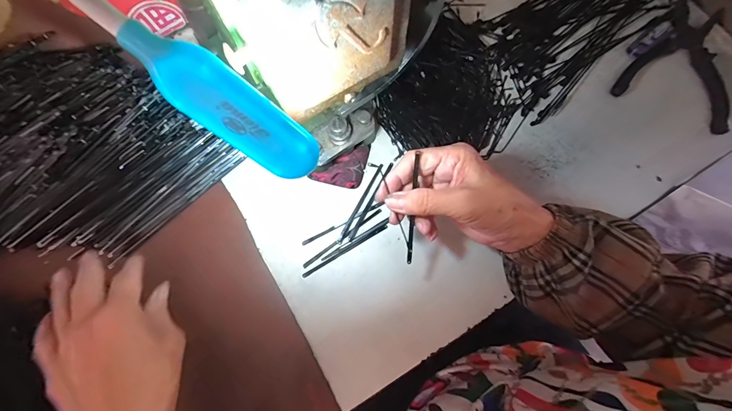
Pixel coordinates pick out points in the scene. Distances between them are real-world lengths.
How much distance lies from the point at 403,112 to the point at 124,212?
32.5cm

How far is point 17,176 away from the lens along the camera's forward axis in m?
0.34

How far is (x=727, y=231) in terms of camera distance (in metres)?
0.65

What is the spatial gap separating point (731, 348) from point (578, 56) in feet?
1.07

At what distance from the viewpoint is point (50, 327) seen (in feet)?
0.82

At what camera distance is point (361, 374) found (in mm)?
313

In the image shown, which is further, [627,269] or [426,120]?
[426,120]

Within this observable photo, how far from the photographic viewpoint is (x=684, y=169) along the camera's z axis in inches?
14.35

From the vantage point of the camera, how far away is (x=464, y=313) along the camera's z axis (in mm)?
324

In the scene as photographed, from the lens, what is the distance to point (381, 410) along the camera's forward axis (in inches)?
19.27

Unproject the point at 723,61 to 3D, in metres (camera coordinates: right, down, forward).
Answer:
(0.438, -0.177, 0.403)

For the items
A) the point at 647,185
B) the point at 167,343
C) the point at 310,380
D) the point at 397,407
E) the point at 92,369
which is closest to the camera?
the point at 92,369

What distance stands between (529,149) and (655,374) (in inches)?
9.10

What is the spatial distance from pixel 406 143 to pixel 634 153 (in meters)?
0.26

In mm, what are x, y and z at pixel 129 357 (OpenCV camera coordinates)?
(-167, 107, 232)

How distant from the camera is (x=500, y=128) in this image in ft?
1.24

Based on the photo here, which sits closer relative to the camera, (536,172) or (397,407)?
(536,172)

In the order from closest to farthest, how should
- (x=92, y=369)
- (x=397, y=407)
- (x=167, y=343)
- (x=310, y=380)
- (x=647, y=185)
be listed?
1. (x=92, y=369)
2. (x=167, y=343)
3. (x=310, y=380)
4. (x=647, y=185)
5. (x=397, y=407)

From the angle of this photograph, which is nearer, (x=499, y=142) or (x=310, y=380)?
(x=310, y=380)

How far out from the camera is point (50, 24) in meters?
0.40

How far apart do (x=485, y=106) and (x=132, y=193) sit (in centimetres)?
40.6

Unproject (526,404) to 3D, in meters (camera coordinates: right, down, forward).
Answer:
(0.139, 0.173, 0.284)

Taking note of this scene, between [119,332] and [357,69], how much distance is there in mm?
248
